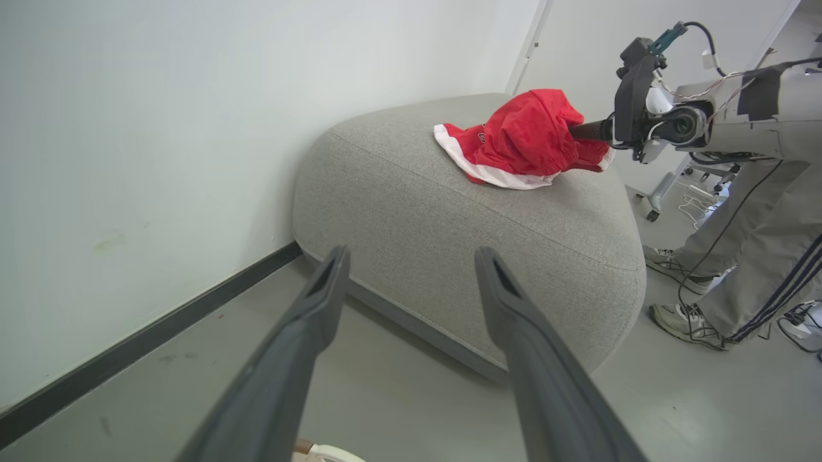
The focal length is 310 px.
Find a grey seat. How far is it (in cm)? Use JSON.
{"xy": [462, 218], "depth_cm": 43.3}
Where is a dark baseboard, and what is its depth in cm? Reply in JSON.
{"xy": [161, 333], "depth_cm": 46.4}
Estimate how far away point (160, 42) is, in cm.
29.6
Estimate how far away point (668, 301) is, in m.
1.011
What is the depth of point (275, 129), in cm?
48.5
